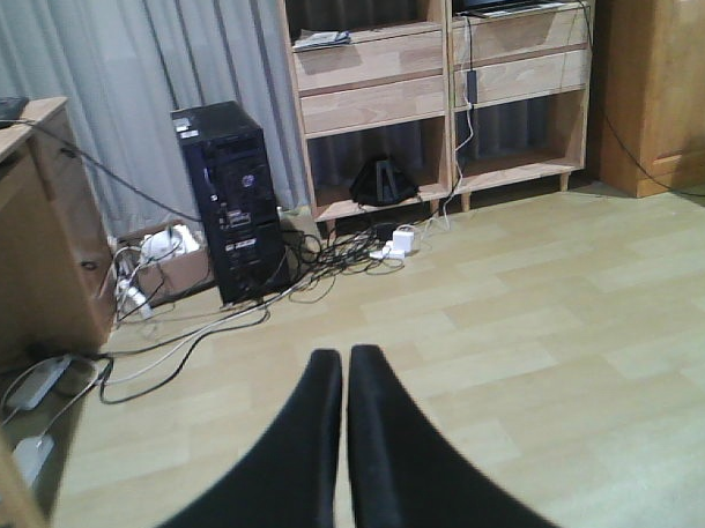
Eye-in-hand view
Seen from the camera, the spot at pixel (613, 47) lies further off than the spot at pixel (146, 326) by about thirty-two centimetres.
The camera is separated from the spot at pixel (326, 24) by two hundred twenty-nine centimetres.
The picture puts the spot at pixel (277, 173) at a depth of two hundred fifty-seven centimetres.
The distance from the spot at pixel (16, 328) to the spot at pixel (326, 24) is one hundred fifty-eight centimetres.
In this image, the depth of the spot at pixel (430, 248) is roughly two hundred eleven centimetres.
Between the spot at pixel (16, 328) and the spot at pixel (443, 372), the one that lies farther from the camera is the spot at pixel (16, 328).
